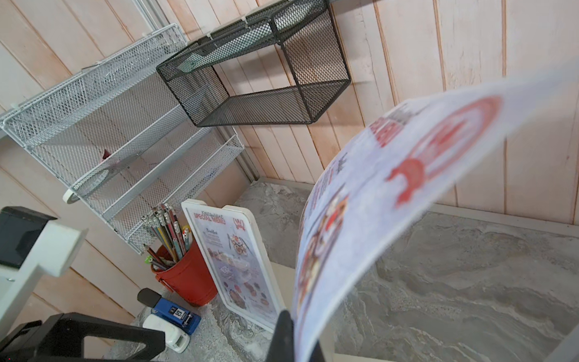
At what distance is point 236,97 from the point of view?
0.62 metres

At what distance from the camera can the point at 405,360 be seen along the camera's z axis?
0.36 metres

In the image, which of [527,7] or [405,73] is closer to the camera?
[527,7]

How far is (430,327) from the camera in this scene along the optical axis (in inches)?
14.59

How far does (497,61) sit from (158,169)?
621 mm

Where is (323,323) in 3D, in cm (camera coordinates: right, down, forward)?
(0.8, 3.2, 6.9)

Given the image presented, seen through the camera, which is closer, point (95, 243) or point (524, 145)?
point (524, 145)

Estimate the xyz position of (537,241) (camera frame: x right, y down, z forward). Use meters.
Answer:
(0.345, 0.077, 0.379)

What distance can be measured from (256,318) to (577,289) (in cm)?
43.7

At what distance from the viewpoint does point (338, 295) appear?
0.07 metres

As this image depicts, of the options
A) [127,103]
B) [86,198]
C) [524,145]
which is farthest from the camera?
[127,103]

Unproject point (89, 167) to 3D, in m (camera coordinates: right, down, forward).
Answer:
(-0.416, -0.027, 0.585)

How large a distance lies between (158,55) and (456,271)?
0.66 m

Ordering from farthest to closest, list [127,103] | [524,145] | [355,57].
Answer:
[127,103] → [355,57] → [524,145]

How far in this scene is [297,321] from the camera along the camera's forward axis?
0.08 meters

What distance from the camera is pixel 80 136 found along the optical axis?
1.873 feet

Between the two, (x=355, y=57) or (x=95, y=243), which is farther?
(x=95, y=243)

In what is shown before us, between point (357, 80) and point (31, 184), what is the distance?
2.121 ft

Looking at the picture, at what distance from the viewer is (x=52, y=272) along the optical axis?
19.0 centimetres

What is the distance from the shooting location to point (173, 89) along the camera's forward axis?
0.57 m

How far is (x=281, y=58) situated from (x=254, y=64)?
0.261 ft

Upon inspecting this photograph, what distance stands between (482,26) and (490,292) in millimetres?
315

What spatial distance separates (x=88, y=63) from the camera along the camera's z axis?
594 millimetres
